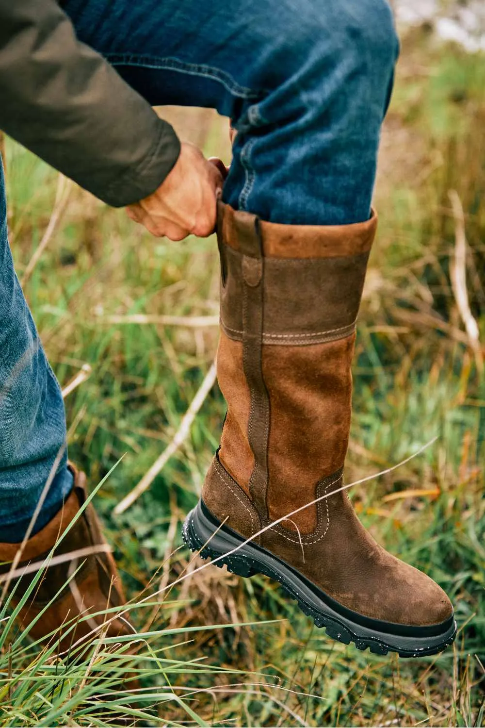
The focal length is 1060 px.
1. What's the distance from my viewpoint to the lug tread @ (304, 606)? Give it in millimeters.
Roughly 1188 mm.
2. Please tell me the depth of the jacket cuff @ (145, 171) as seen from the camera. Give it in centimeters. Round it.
Maybe 98 cm.
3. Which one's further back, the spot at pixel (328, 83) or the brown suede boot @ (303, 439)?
The brown suede boot @ (303, 439).
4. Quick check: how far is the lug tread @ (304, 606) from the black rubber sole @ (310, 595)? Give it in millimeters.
About 15 mm.
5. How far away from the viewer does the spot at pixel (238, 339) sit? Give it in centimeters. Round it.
Close to 110 cm.
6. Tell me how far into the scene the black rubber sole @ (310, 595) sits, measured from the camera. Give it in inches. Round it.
I'd say 47 in.
